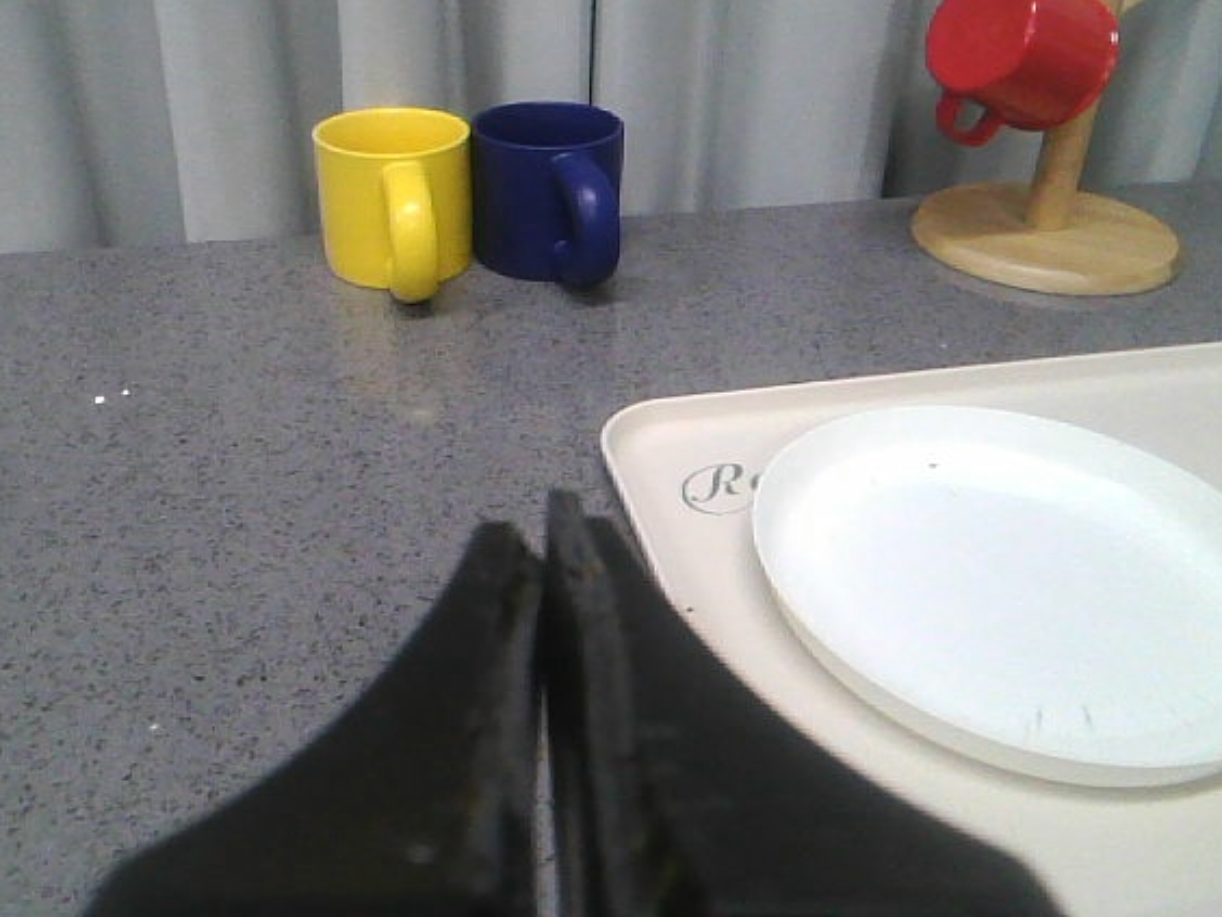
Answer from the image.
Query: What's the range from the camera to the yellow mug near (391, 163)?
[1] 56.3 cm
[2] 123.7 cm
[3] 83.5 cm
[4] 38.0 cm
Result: 1
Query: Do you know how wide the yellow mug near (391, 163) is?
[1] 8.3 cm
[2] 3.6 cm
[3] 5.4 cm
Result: 1
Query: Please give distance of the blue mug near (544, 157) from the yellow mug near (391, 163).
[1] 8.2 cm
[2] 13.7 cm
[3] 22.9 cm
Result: 1
